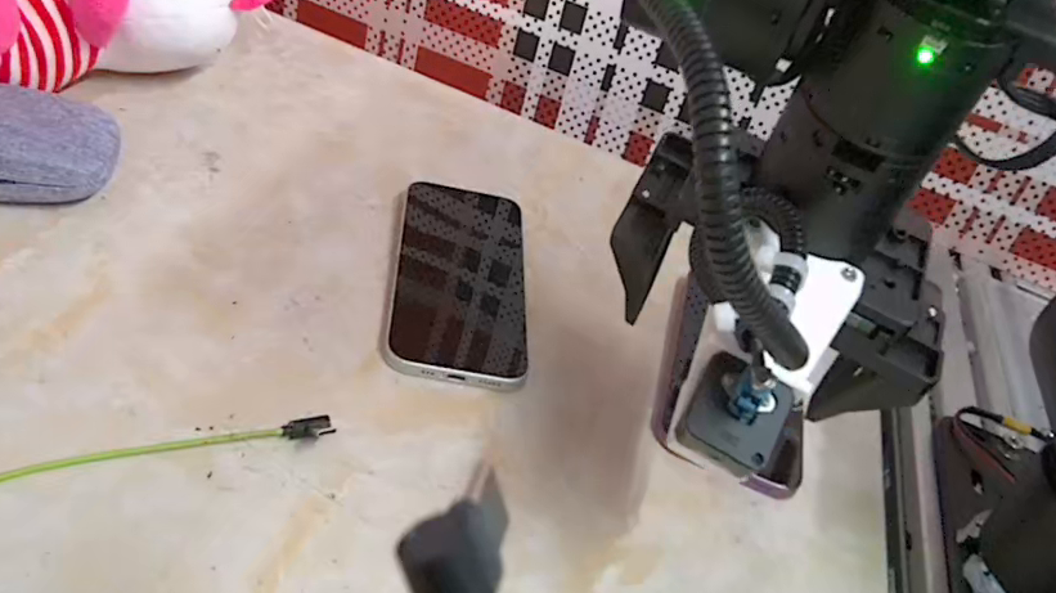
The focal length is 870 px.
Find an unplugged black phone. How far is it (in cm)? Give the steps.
Position in the image: (461, 236)
Endpoints: (395, 276), (524, 293)
Size in pixels = sqrt((524 - 395)**2 + (293 - 276)**2) = 130 px
Physical size ~ 6.9 cm
Distance = focal length * physical size / size in pixels = 870 * 6.9 / 130 = 46.2 cm
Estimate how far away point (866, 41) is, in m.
0.296
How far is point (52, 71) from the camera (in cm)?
47.9
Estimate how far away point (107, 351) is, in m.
0.374
